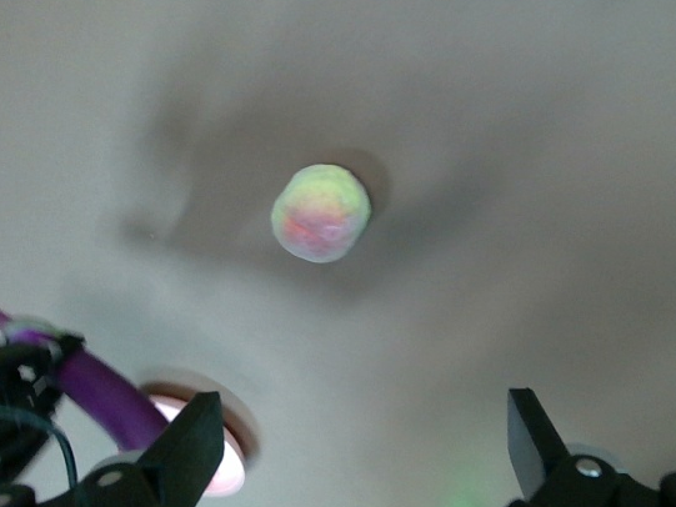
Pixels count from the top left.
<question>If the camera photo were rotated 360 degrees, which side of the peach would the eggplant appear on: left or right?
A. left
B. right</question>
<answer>A.</answer>
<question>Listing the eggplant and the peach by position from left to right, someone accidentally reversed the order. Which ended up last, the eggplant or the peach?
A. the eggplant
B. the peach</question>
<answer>A.</answer>
